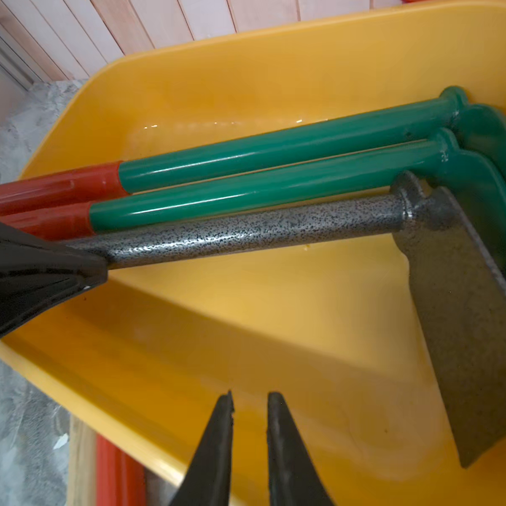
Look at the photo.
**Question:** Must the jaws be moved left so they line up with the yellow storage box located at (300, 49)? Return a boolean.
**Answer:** False

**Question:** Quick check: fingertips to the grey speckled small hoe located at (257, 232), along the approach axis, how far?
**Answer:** Looks like 80 mm.

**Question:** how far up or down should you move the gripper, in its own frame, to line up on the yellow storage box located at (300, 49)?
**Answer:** The gripper's vertical error to the yellow storage box located at (300, 49), expressed in its own frame, is 118 mm up.

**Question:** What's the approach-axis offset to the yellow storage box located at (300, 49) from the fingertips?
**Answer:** The yellow storage box located at (300, 49): 185 mm.

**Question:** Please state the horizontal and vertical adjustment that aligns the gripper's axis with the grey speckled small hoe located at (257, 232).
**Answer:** Move the gripper 2 mm to the right and 27 mm up.

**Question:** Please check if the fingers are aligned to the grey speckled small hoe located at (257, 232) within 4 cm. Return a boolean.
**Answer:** True

